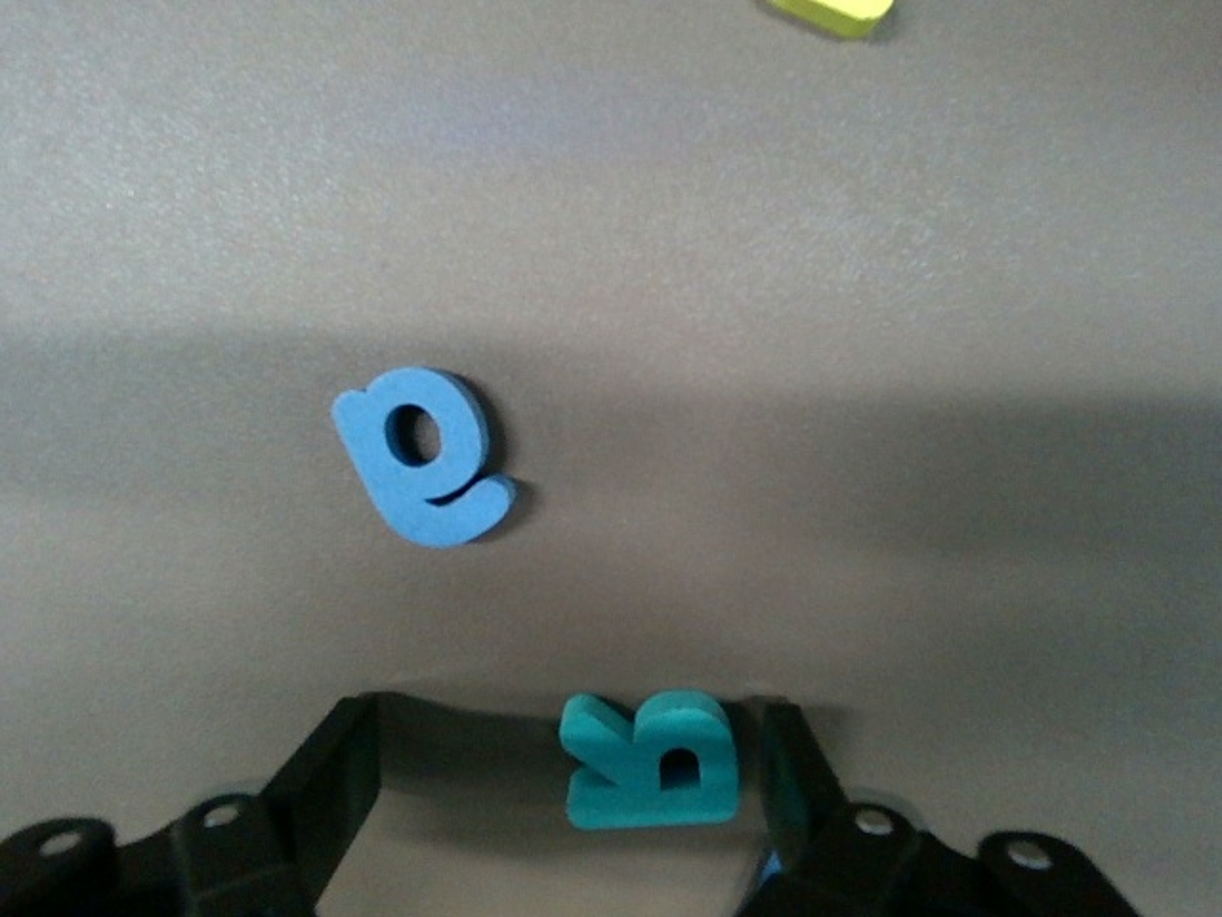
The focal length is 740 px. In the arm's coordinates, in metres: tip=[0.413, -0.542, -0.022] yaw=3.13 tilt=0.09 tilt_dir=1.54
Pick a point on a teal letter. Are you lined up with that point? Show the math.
Teal letter: at (655, 761)
Spot straight below the gripper: (570, 746)
Gap right in the image ≈ 0.018 m
Gap up in the image ≈ 0.010 m (measured parallel to the ground, though from here the point appears below the landing spot)
Image right, in the arm's axes = (cos(yaw), sin(yaw)) = (cos(3.13), sin(3.13)) = (-1.000, 0.012)
Image up, in the arm's axes = (-sin(yaw), cos(yaw)) = (-0.012, -1.000)
Move = gap right × image right + gap up × image up = 0.018 × (-1.000, 0.012) + 0.010 × (-0.012, -1.000) = (-0.018, -0.010) m
Target = tip + move = (0.413, -0.542) + (-0.018, -0.010) = (0.395, -0.552) m
Length of the move = √((-0.018)² + (-0.010)²) = 0.021 m
Lined up (within 0.02 m)? 0.021 ≥ 0.02, so no
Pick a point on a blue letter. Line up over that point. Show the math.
Blue letter: at (424, 453)
Spot straight below the gripper: (570, 746)
Gap right in the image ≈ -0.023 m
Gap up in the image ≈ 0.069 m
Image right, in the arm's axes = (cos(yaw), sin(yaw)) = (cos(3.13), sin(3.13)) = (-1.000, 0.012)
Image up, in the arm's axes = (-sin(yaw), cos(yaw)) = (-0.012, -1.000)
Move = gap right × image right + gap up × image up = -0.023 × (-1.000, 0.012) + 0.069 × (-0.012, -1.000) = (0.022, -0.069) m
Target = tip + move = (0.413, -0.542) + (0.022, -0.069) = (0.435, -0.611) m
Length of the move = √(0.022² + (-0.069)²) = 0.072 m
Already lined up (within 0.02 m)? 0.072 ≥ 0.02, so no
